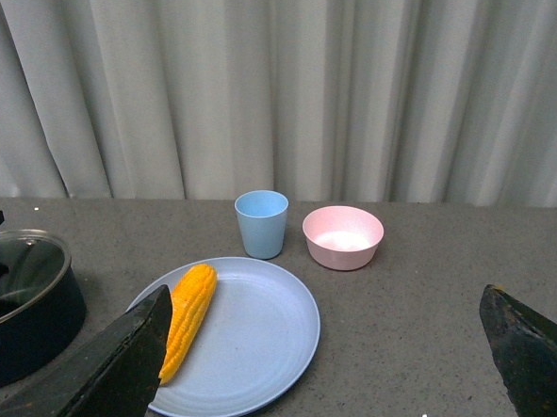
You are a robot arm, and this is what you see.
How distant is the corn at (188, 311) from pixel (466, 341)? Round it. 32 cm
The corn at (188, 311) — depth? Round it. 41 cm
Estimate the distance between the camera and pixel (254, 50). Round it. 58 cm
So how far away from us is pixel (466, 341) in this picture? Round it. 42 cm
Estimate the camera's range to pixel (538, 368). Round it. 8 cm
